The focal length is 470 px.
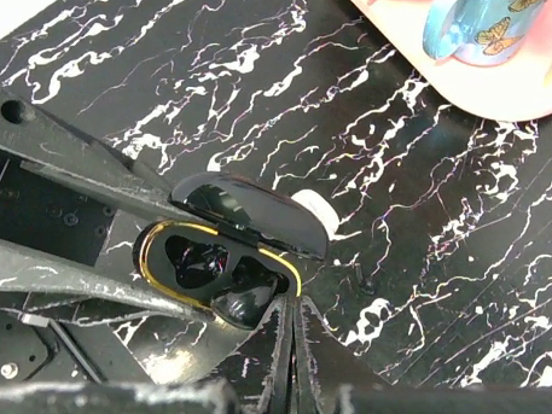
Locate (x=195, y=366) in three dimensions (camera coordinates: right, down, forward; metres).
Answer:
(-0.073, 0.144, 0.419)

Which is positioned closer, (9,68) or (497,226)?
(497,226)

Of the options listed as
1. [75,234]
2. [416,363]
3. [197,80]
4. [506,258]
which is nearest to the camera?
[75,234]

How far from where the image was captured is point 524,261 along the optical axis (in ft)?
1.406

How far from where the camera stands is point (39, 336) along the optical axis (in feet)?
1.438

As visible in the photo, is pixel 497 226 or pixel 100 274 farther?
pixel 497 226

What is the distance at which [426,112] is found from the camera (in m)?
0.500

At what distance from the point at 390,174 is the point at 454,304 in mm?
142

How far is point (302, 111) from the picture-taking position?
20.22 inches

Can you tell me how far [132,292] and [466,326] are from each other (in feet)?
1.141

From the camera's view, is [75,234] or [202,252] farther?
[75,234]

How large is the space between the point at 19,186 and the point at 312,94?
38.1cm

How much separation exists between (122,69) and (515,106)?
424 mm

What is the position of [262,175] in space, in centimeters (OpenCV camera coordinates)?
(-1.3, -3.1, 48.8)

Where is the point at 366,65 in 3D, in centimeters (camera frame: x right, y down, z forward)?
(10.0, -15.5, 52.9)

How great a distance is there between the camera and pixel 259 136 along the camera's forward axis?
506 mm

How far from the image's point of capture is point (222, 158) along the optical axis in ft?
1.640

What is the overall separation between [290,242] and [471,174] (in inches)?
15.13

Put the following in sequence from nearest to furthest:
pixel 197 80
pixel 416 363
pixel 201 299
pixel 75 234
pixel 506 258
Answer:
pixel 201 299, pixel 75 234, pixel 416 363, pixel 506 258, pixel 197 80

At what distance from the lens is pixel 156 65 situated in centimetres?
55.4

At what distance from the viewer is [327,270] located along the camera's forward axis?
44.2 cm

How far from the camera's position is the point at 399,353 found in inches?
16.02

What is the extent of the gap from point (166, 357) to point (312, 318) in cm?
34.2
